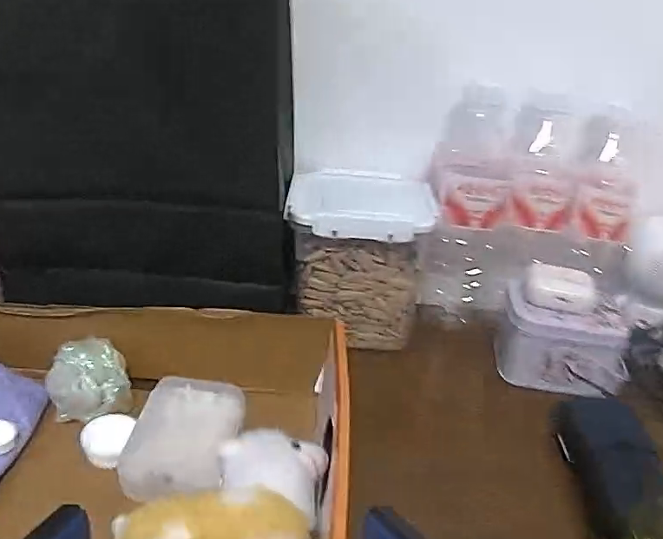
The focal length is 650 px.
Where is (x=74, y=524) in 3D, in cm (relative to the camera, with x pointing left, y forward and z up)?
(4.9, 11.0, -4.9)

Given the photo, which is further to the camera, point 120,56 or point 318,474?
point 120,56

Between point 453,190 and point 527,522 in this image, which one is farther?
point 453,190

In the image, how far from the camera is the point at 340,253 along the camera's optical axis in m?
0.511

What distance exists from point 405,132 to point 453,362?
0.205 metres

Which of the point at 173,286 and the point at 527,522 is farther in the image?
the point at 173,286

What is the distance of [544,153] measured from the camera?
0.534 metres

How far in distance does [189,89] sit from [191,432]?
0.243 metres

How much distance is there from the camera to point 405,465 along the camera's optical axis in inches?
16.95

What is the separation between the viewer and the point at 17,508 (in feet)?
1.174

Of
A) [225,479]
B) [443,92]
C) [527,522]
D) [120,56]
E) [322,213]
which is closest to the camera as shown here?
[225,479]

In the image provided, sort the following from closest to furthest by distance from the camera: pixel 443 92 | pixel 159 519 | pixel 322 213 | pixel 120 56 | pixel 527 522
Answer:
pixel 159 519 < pixel 527 522 < pixel 120 56 < pixel 322 213 < pixel 443 92

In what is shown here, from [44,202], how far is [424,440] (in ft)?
1.172

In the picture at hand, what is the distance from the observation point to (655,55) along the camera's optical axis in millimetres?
512

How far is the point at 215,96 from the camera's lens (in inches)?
17.80

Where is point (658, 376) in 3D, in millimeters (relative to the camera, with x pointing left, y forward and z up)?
(-302, 534, -85)

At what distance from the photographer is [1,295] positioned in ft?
1.893

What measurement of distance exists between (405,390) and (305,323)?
0.349 feet

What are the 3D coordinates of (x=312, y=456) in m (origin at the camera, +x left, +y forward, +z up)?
(0.010, 0.370, -0.110)

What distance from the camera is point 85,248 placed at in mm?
515

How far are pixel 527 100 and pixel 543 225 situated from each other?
0.108 m

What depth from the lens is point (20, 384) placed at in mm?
436

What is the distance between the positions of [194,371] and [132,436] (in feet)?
0.327
